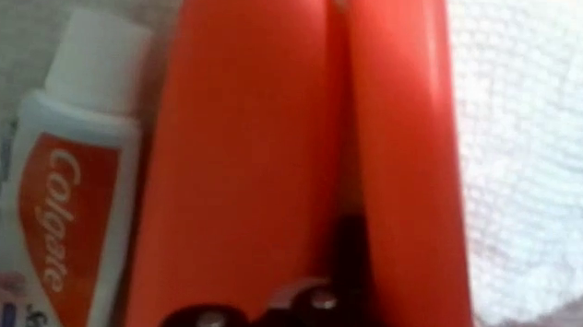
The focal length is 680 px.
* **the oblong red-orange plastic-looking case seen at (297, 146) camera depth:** 0.140 meters
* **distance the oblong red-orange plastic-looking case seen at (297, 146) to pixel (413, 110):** 0.025 meters
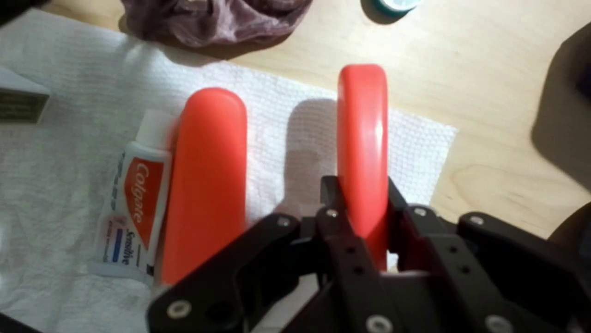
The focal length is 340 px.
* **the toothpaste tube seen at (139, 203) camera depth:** 0.181 meters
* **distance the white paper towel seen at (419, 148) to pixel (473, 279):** 0.142 meters
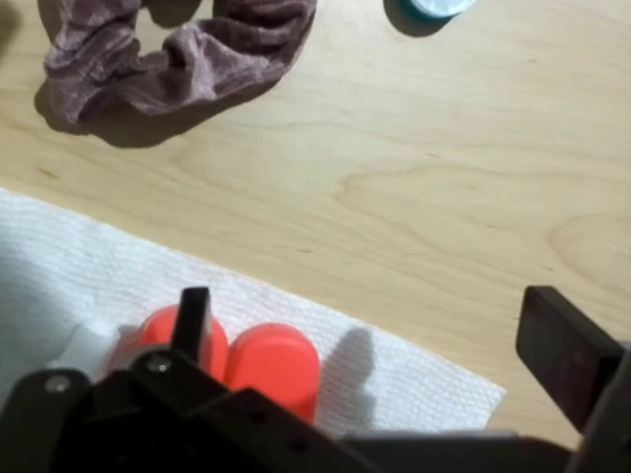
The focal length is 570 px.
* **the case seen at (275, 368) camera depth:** 0.226 meters
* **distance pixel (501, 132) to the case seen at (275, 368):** 0.138 meters
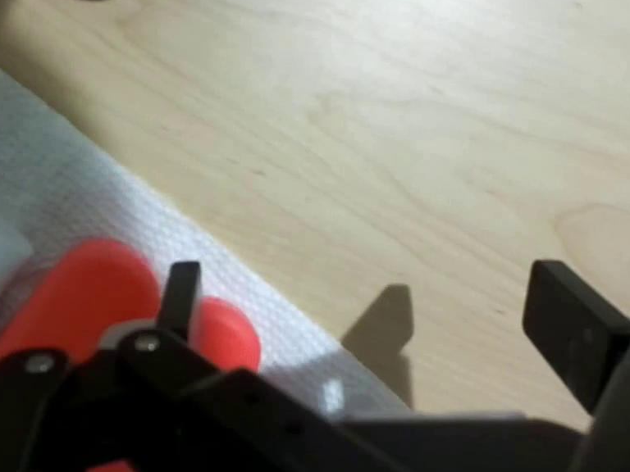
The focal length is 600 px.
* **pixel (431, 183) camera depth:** 0.219 meters
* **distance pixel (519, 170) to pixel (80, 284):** 0.156 meters
